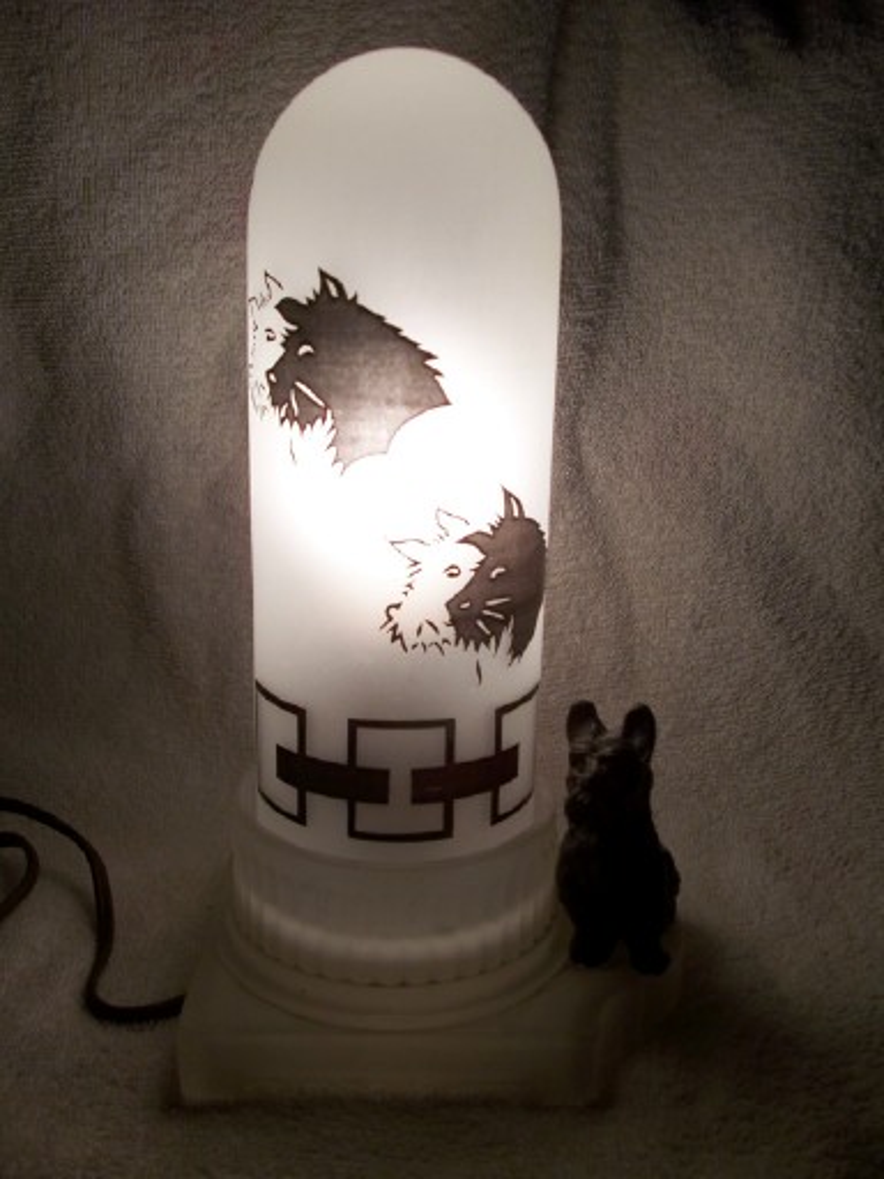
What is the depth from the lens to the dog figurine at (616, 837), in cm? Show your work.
Edges: (649, 708), (632, 966)
True span parallel to the image plane ≈ 8.1 cm
Span in the image = sqrt((649 - 632)^2 + (966 - 708)^2) = 259 px
Focal length ≈ 1190 px
Depth = focal length * true span / span in the image = 1190 * 8.1 / 259 = 37.2 cm
